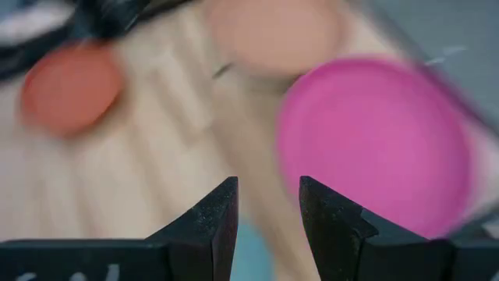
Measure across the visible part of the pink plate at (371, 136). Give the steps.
Actual size ≈ 19.4 cm
Opposite edges: (281, 109), (469, 168)
Size in the image = √((469 - 281)² + (168 - 109)²) = 197 px
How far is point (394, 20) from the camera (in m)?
1.655
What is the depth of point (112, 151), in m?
0.465
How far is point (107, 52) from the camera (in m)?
0.529
